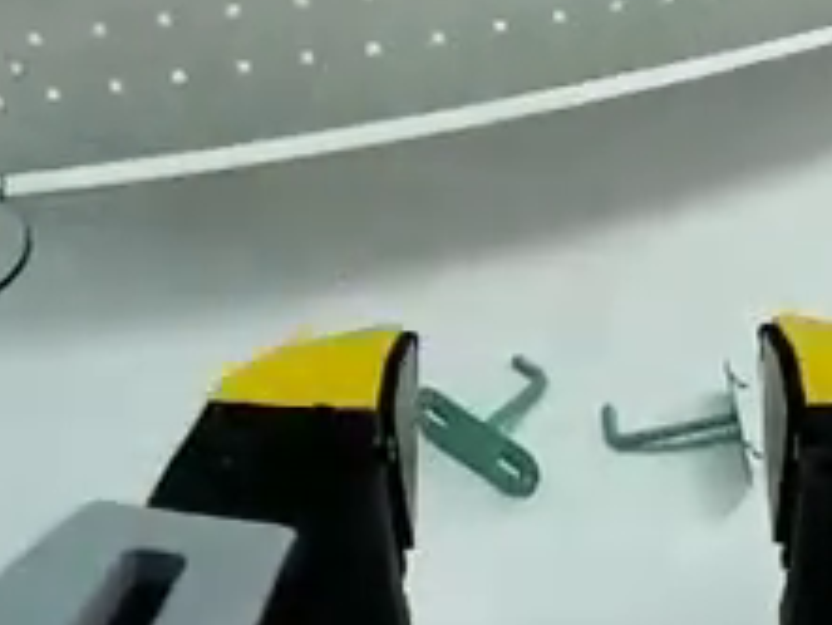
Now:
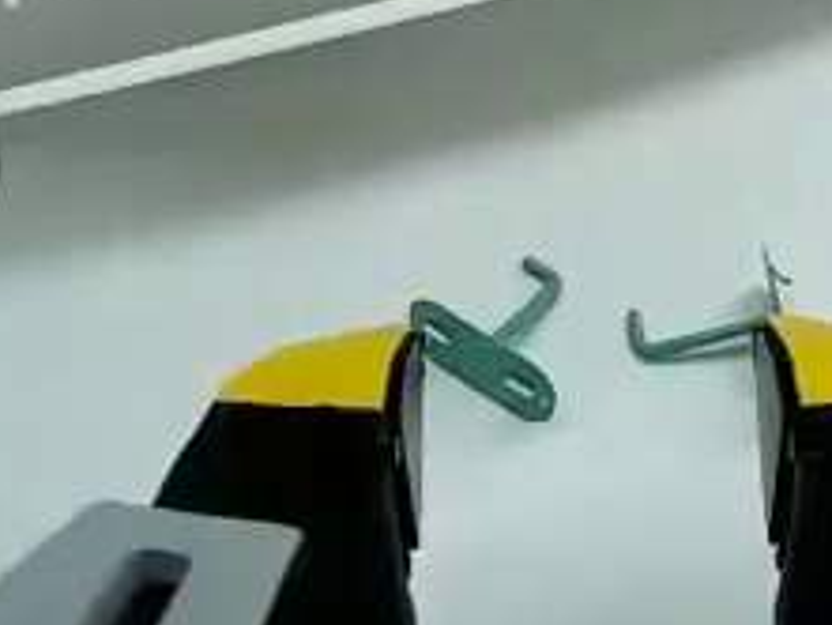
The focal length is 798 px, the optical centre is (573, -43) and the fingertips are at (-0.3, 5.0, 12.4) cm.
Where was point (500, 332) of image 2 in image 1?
[492, 419]
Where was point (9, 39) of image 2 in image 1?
[47, 127]
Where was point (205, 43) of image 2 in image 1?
[229, 146]
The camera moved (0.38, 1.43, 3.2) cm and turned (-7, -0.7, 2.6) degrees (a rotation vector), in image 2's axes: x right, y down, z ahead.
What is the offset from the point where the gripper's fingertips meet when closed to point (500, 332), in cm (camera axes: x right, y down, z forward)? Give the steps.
Same point in image 1: (492, 419)
Lens distortion: too large to triangulate
Depth by eye ≈ 19.2 cm
Right of the camera ≈ -1.9 cm
Down from the camera ≈ 9.8 cm
From the fingertips = (right, down, depth) - fingertips = (-1.9, 9.8, 19.2) - (-0.3, 5.0, 12.4) = (-1.6, 4.8, 6.8) cm
Between the fingers? no
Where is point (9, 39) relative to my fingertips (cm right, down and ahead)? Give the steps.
Same point in image 1: (47, 127)
Lens distortion: too large to triangulate
Depth by eye ≈ 23.2 cm
Right of the camera ≈ -20.2 cm
Down from the camera ≈ 2.9 cm
From the fingertips = (right, down, depth) - fingertips = (-20.2, 2.9, 23.2) - (-0.3, 5.0, 12.4) = (-19.9, -2.1, 10.8) cm
Between the fingers? no
